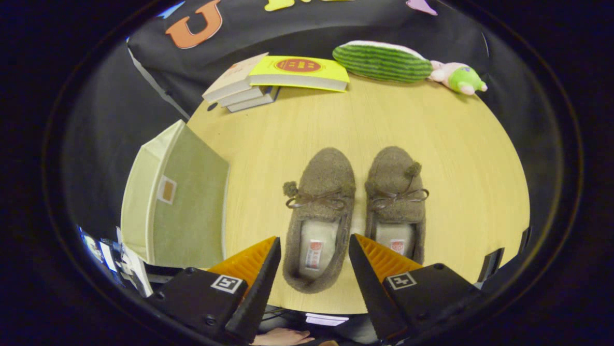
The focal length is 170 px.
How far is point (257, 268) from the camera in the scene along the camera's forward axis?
0.089 meters

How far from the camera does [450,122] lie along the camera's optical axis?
287 mm

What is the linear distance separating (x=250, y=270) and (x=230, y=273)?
0.042 ft

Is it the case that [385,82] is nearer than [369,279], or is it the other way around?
[369,279]

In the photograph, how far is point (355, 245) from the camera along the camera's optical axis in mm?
128

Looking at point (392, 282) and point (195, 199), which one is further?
point (195, 199)

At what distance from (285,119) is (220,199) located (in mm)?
270

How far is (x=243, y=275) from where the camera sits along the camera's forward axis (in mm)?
78

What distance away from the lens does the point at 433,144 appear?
0.273 m

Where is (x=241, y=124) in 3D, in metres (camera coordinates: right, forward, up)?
(-0.197, 0.462, 0.165)

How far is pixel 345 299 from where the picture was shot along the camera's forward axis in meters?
0.182

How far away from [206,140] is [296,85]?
0.339m

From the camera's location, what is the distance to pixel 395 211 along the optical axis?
0.541 ft

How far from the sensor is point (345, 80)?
0.387 m

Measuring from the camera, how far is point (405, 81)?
374 millimetres

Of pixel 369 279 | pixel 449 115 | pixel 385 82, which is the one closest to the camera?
pixel 369 279

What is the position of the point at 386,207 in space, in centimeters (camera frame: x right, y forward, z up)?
(8.8, 17.1, -4.3)

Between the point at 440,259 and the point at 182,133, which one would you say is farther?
the point at 182,133

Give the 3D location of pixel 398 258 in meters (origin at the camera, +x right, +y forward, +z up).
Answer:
(0.062, 0.090, -0.067)

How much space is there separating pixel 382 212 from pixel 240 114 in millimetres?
517

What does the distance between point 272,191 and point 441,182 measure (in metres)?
0.315

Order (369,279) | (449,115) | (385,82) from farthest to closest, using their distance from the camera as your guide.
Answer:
(385,82), (449,115), (369,279)

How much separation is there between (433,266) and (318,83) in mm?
483
